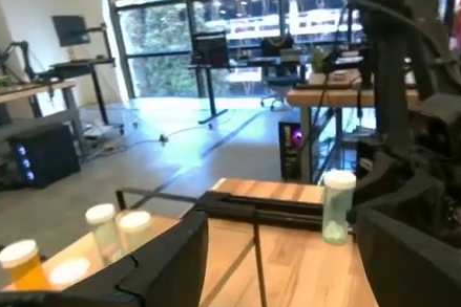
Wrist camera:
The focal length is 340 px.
What would it take, sideways and vertically, for the arm to point at the white cap seen at [21, 250]? Round it.
8 inches left / 4 inches down

The white cap seen at [21, 250]: how far in front of the fingers, along the direction the hand points? Round it.
Around 6 inches

